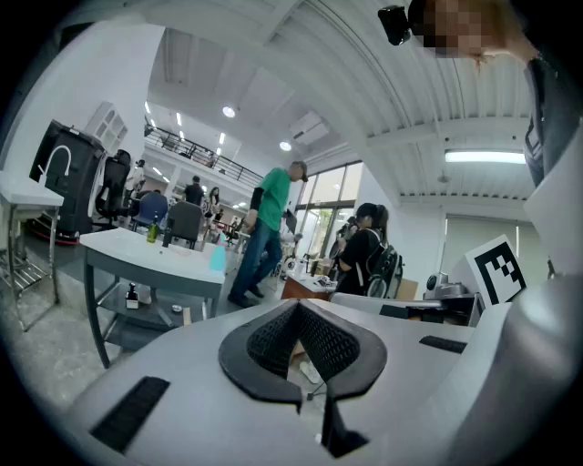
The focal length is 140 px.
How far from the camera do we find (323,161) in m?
5.230

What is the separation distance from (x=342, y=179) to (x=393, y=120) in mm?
3701

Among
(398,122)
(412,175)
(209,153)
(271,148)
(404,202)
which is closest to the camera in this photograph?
(398,122)

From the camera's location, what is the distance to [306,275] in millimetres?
1318

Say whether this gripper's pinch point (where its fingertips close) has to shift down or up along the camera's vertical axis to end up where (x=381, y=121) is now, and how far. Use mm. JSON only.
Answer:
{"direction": "up", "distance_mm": 1515}

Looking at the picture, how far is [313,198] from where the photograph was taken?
5.747 m

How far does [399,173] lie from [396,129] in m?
0.999

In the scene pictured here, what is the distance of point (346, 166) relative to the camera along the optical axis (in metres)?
4.849

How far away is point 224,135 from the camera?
17.579 feet

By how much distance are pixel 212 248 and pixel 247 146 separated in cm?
707.0

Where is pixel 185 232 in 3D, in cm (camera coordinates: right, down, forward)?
(-123.7, 0.5, 132.4)

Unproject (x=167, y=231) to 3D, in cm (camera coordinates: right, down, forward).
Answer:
(-72.9, -0.3, 62.3)

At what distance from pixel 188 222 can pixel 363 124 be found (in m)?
2.544

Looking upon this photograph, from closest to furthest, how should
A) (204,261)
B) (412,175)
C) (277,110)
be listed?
(204,261)
(412,175)
(277,110)

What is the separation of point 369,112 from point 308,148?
5.242 metres

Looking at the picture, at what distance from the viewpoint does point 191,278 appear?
48.8cm

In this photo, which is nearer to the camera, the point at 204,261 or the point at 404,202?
the point at 204,261

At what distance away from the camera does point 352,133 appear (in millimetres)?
1509

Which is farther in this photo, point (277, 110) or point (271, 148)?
point (271, 148)

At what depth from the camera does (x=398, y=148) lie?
62.30 inches

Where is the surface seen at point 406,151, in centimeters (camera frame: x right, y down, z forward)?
(168.7, -121.7, 155.5)

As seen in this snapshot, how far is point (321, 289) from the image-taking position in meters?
0.989

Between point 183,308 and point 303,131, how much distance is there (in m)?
5.379

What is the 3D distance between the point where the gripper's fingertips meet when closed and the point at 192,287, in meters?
0.619

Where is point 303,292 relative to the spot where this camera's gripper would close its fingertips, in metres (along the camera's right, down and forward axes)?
(0.065, 0.426, 0.924)

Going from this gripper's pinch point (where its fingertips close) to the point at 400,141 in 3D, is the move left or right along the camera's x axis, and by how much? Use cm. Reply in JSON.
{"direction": "right", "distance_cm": 136.2}

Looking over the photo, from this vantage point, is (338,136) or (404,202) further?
(338,136)
